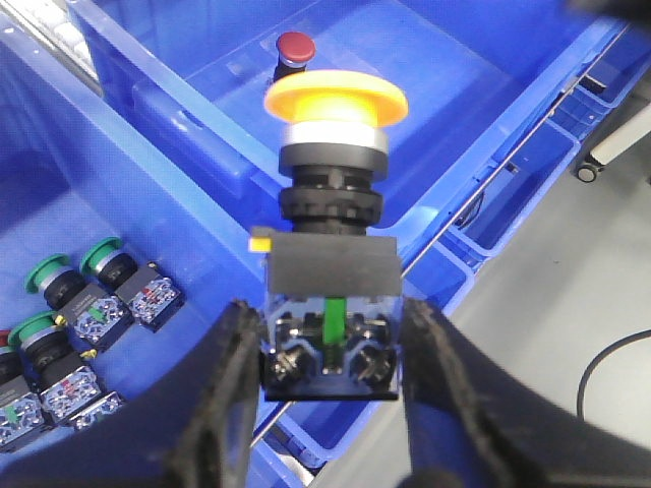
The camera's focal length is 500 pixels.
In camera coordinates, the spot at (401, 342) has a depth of 11.2cm.
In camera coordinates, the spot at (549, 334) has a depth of 143.8cm.
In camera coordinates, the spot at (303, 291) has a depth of 11.9cm.
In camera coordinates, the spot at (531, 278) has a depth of 154.2cm.
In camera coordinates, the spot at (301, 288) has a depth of 11.9cm.
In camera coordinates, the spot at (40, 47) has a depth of 32.1cm.
